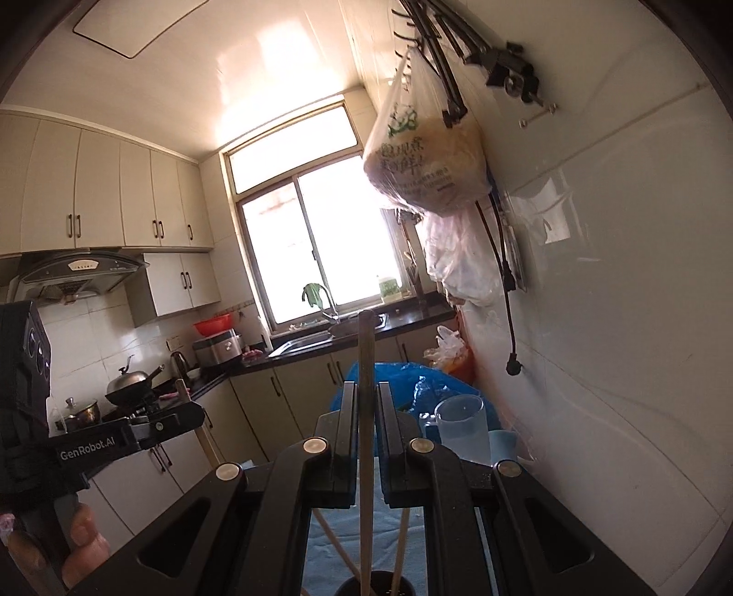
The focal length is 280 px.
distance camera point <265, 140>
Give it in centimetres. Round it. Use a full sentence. The distance between the lens and point <265, 140> is 196 cm.
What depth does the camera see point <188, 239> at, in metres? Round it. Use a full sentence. From the lens, point <188, 239> is about 1.73 m away.
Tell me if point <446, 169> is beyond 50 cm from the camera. nope
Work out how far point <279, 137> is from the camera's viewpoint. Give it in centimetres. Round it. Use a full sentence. From where the picture was taken, point <279, 137> is about 194 cm away.
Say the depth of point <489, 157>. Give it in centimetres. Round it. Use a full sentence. The distance from the camera to point <489, 157> is 40 cm.
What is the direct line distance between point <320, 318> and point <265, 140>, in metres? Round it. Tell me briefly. Straight-line distance, point <320, 318> to point <265, 140>: 1.61 m.
